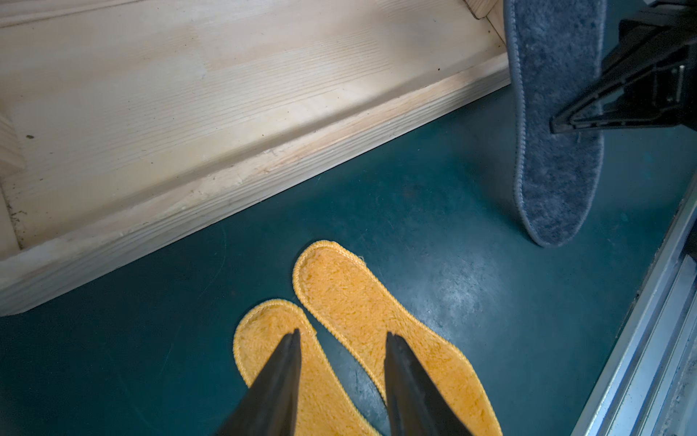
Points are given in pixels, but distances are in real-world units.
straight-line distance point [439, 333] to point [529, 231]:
14.4 centimetres.
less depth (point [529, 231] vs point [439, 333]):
Point [439, 333].
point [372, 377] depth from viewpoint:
20.3 centimetres.
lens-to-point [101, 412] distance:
16.7 centimetres.
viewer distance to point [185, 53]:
23.7 centimetres.
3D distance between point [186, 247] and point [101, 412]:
11.3 centimetres.
